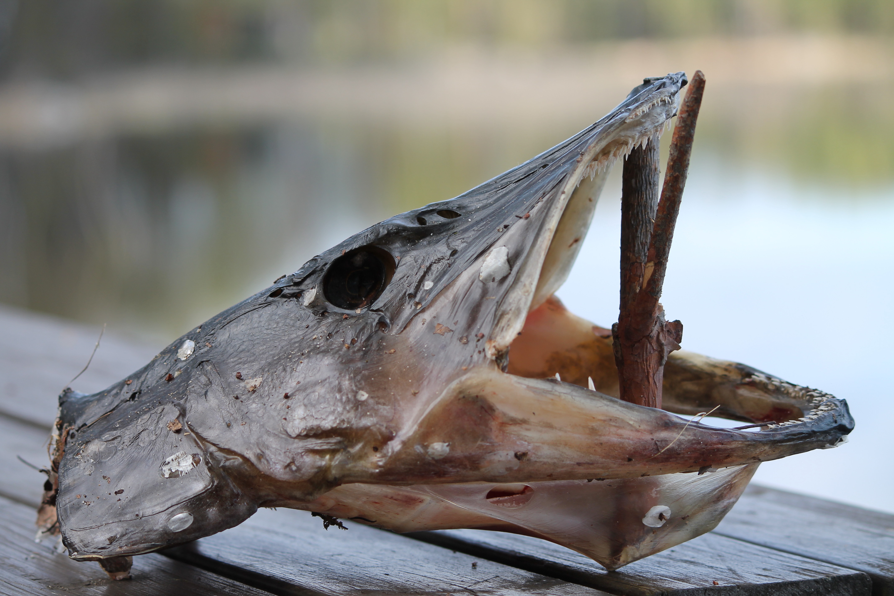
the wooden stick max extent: 8.5 centimetres
